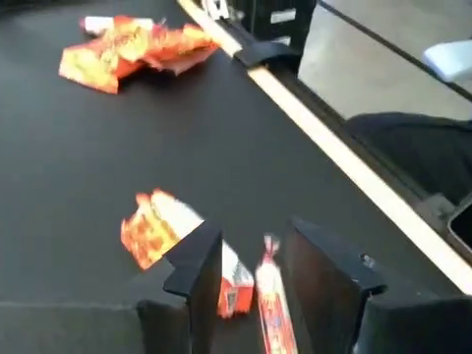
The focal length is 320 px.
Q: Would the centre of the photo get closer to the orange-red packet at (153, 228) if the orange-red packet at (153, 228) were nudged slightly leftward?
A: No.
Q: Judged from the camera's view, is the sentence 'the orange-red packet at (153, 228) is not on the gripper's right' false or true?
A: True.
